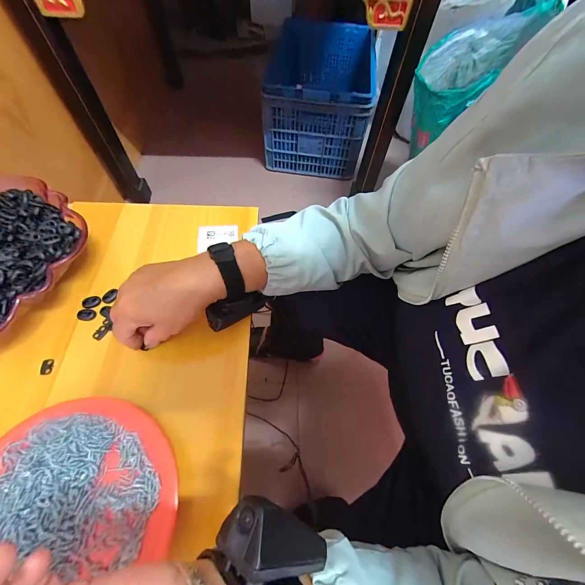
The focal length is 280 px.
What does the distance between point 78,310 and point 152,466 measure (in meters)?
0.22

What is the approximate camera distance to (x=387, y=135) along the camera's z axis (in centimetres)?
96.9

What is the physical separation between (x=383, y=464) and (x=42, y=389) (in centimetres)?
55.5

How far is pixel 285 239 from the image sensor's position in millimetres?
316

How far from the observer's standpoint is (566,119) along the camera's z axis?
13.7 cm

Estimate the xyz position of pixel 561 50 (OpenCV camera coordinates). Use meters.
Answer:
(0.130, -0.117, 0.135)

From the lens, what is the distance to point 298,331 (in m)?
0.80

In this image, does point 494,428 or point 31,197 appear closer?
point 494,428

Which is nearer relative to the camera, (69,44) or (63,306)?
(63,306)

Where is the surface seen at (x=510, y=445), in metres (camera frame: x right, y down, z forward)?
(0.137, 0.096, 0.175)

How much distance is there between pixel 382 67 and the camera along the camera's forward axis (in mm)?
1115

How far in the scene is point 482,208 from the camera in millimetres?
160

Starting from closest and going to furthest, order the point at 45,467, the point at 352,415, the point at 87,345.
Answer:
the point at 45,467 → the point at 87,345 → the point at 352,415

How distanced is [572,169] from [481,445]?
0.17m

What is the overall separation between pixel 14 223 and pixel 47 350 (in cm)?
18.1

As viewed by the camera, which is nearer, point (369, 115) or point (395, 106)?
point (395, 106)

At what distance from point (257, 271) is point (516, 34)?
0.96 m

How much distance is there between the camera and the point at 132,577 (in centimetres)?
14.9

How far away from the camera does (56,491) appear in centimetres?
25.8

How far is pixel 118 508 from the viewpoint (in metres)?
0.26

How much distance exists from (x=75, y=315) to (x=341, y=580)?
38.7cm

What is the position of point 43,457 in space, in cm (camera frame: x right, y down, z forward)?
(-23.6, 15.7, 26.4)

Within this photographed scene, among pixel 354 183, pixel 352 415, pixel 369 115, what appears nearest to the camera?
pixel 352 415
